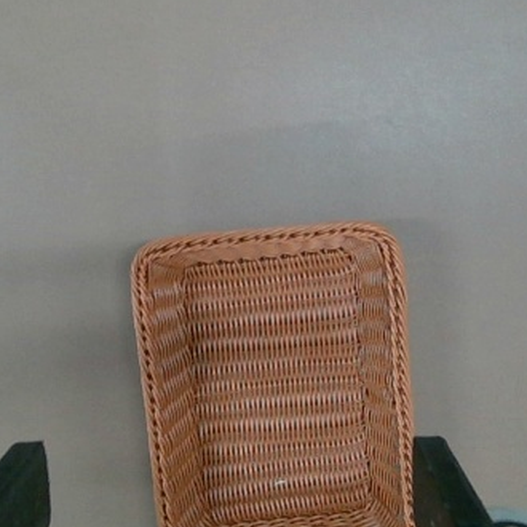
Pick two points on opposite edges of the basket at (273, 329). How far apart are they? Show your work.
Physical span ≈ 24.0 cm
Opposite edges: (148, 417), (409, 397)
Span in pixels = √((409 - 148)² + (417 - 397)²) = 262 px
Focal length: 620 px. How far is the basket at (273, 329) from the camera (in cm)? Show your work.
Depth = focal length · physical span / span in pixels = 620 · 24.0 / 262 = 56.8 cm
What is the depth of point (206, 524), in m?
0.626
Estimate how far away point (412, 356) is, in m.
0.616
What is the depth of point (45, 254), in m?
0.619
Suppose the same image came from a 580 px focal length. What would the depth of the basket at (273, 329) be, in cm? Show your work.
Depth = focal length · physical span / span in pixels = 580 · 24.0 / 262 = 53.1 cm
